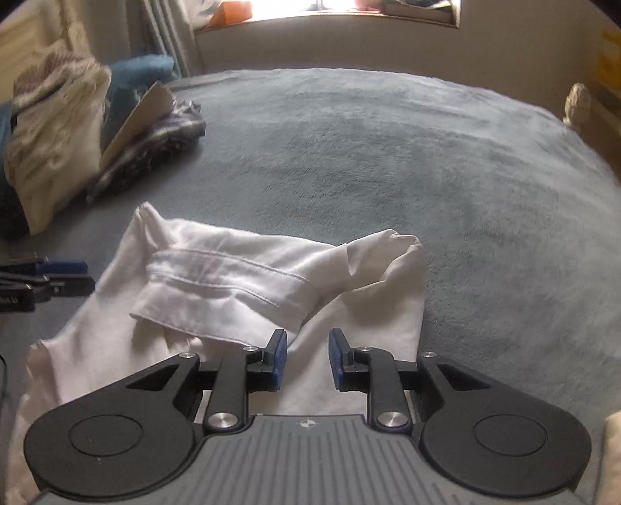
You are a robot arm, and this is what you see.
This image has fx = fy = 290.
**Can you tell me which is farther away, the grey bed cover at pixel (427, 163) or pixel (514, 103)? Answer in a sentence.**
Given the grey bed cover at pixel (427, 163) and pixel (514, 103), the farther one from the lens is pixel (514, 103).

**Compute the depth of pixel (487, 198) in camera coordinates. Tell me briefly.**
The camera sees pixel (487, 198) at a depth of 30.8 cm.

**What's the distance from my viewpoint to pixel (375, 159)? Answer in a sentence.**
Relative to the camera, pixel (375, 159) sits at a depth of 37.0 cm.

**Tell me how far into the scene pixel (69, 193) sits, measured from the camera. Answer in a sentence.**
The estimated depth of pixel (69, 193) from the camera is 38.0 cm.

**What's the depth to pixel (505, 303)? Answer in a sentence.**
Relative to the camera, pixel (505, 303) sits at a depth of 21.8 cm.

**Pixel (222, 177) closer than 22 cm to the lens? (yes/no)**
No

